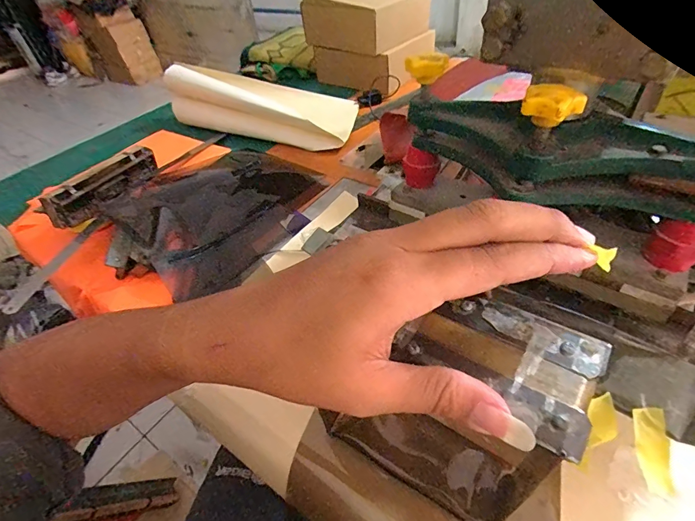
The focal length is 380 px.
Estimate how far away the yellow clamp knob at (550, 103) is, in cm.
24.1
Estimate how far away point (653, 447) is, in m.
0.28
